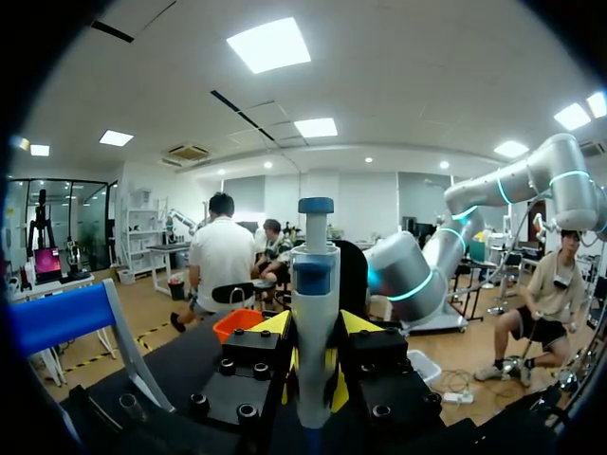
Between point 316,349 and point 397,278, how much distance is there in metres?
0.257

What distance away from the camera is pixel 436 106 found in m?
1.813

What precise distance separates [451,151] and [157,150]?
5838 millimetres

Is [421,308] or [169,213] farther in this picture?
[169,213]

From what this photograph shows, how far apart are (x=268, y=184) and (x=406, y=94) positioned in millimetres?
4550

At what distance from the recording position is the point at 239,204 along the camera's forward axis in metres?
5.830

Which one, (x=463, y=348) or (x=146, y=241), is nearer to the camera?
(x=463, y=348)

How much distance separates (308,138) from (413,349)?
353.7cm

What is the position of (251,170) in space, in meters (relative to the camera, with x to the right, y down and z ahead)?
(-1.633, -1.780, 5.006)

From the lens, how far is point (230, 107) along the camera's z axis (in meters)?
2.035

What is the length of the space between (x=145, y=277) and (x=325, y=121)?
453.9cm

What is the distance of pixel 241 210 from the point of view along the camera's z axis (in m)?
5.816

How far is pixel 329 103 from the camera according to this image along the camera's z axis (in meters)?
2.163

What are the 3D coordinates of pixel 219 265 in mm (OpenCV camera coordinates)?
(-602, 188, 1194)

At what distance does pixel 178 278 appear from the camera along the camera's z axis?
96.42 inches

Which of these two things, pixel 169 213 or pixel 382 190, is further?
pixel 382 190

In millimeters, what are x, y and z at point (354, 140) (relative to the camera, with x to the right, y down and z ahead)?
(768, -1791, 3405)

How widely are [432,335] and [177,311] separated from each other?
3.036 m

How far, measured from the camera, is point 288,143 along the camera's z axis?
3.552 m

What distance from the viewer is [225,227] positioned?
126.2cm

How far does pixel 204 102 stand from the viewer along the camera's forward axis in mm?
1808

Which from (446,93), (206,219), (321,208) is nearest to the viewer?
(321,208)

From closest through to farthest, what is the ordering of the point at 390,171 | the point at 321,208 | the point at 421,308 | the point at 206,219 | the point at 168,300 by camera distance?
the point at 321,208 < the point at 421,308 < the point at 168,300 < the point at 206,219 < the point at 390,171
